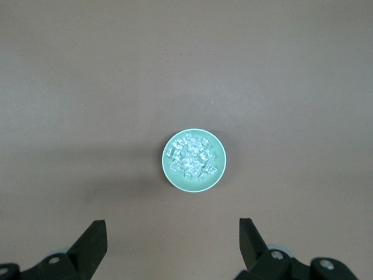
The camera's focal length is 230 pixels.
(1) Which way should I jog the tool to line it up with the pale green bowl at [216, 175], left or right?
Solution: right
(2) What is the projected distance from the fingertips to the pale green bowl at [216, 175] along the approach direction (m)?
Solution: 0.321
